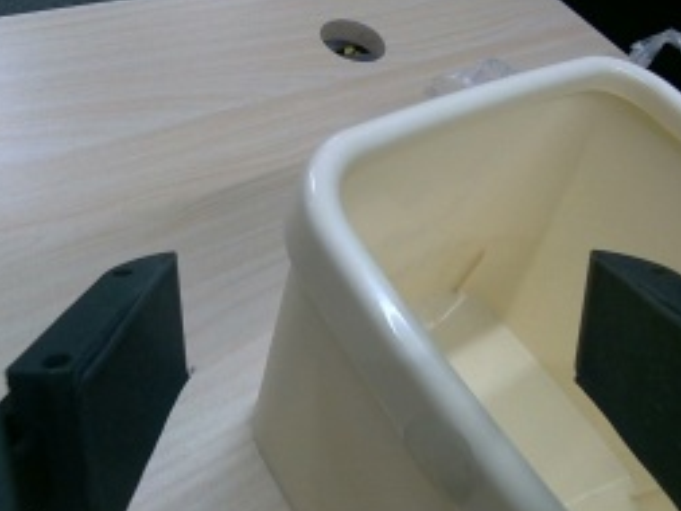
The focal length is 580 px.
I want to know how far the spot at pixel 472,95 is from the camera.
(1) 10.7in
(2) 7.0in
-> 2
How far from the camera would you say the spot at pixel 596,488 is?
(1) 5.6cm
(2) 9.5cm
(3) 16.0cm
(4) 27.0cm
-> 4
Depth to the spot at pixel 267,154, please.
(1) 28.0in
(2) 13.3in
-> 2
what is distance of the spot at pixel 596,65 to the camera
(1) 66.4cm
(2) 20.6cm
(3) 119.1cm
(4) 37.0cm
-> 2
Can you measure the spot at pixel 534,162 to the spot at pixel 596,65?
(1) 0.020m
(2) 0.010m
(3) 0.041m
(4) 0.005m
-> 3
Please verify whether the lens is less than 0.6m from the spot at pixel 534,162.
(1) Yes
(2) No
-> 1
